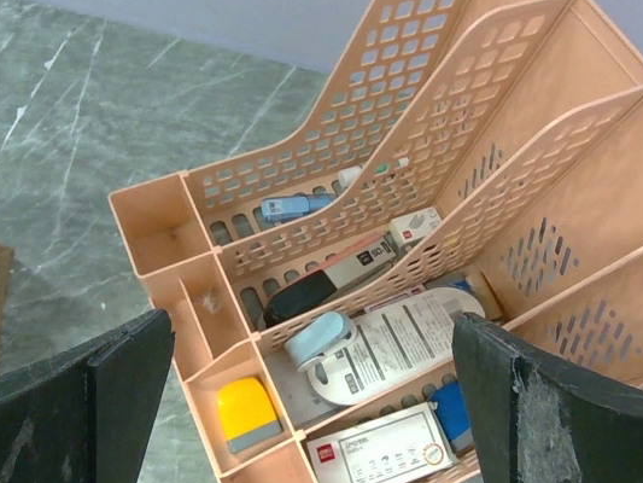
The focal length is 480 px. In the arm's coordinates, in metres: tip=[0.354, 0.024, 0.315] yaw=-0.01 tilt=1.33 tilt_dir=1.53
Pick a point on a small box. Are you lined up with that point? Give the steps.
Small box: pixel (367, 459)
Going straight down, the gripper lands at: (283, 412)
Error right in the picture ≈ 0.072 m
Error up in the picture ≈ -0.029 m
Picture right, in the arm's axes = (cos(yaw), sin(yaw)) = (cos(-0.01), sin(-0.01)) = (1.000, -0.010)
Picture up, in the arm's axes = (-sin(yaw), cos(yaw)) = (0.010, 1.000)
Move = error right * picture right + error up * picture up = 0.072 * (1.000, -0.010) + (-0.029) * (0.010, 1.000) = (0.072, -0.030) m
Target = tip + move = (0.354, 0.024) + (0.072, -0.030) = (0.426, -0.006) m
Length of the move = sqrt(0.072^2 + (-0.030)^2) = 0.078 m
Lined up (within 0.02 m)? 0.078 >= 0.02, so no
